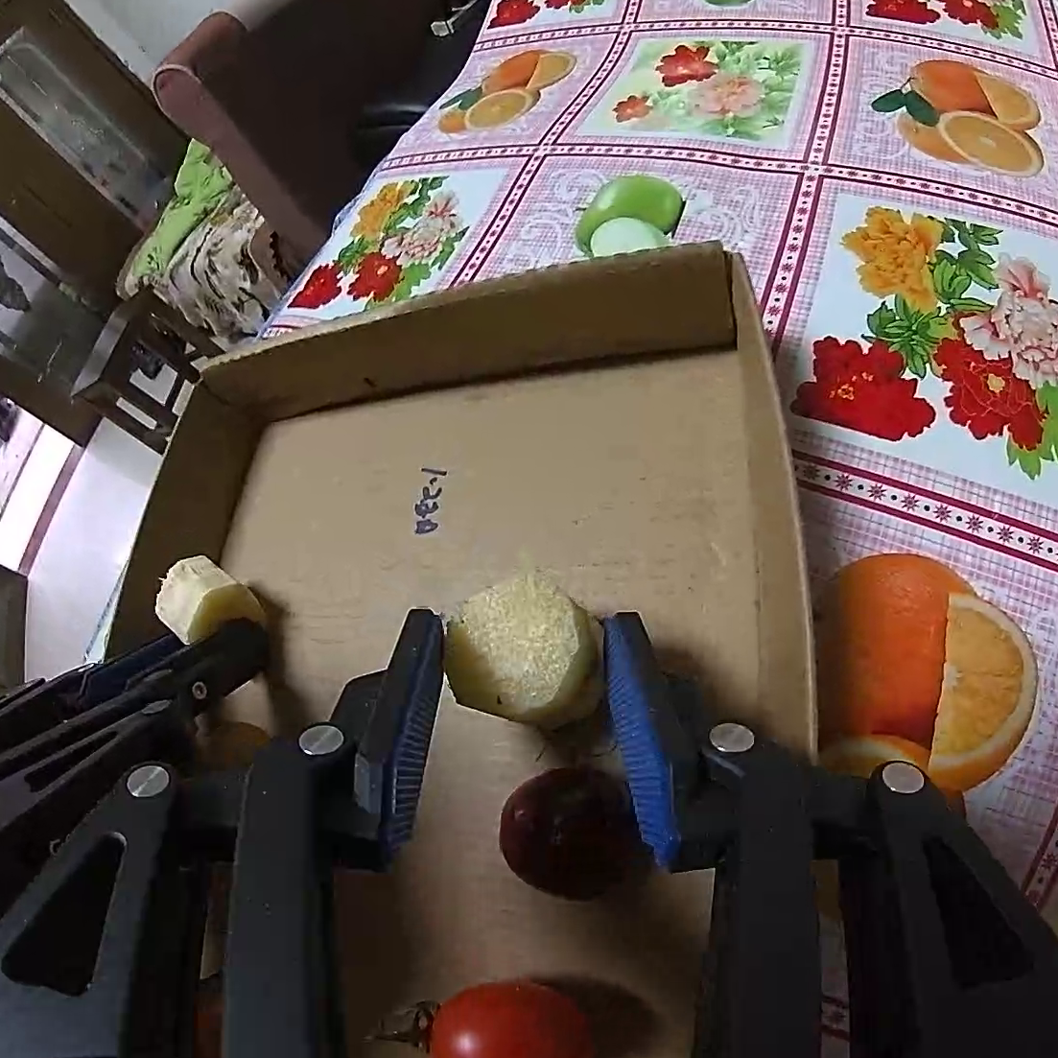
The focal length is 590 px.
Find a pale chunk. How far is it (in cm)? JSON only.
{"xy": [525, 648], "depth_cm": 11.3}
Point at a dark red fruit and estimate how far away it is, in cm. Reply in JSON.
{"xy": [567, 826], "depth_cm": 10.1}
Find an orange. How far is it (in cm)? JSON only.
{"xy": [988, 670], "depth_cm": 9.8}
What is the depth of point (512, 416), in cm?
18.2
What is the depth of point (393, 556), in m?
0.176
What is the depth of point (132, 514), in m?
1.837
